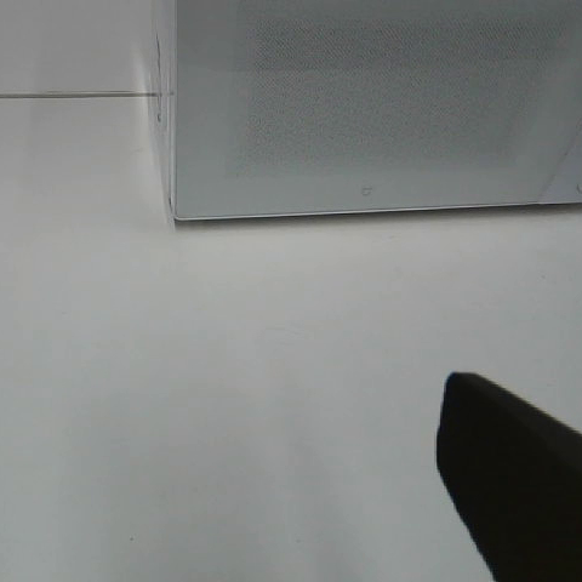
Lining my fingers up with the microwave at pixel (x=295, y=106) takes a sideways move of 0.074 meters right.
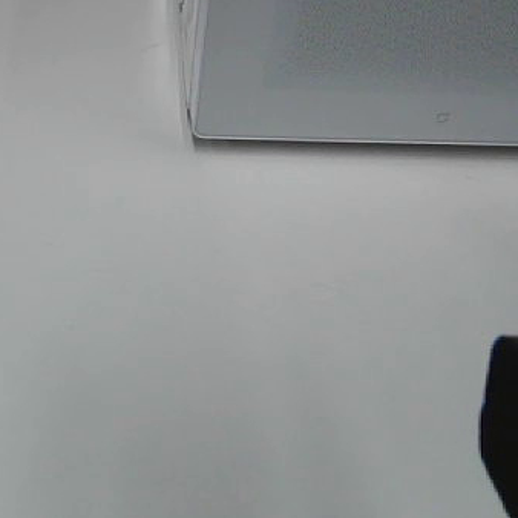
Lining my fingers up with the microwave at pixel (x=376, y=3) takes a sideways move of 0.122 meters right.
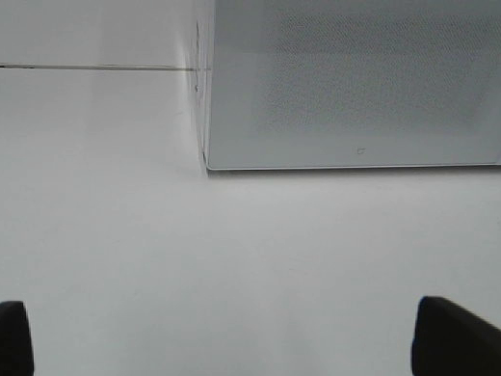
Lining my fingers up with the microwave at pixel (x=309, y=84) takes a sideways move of 0.086 meters right.
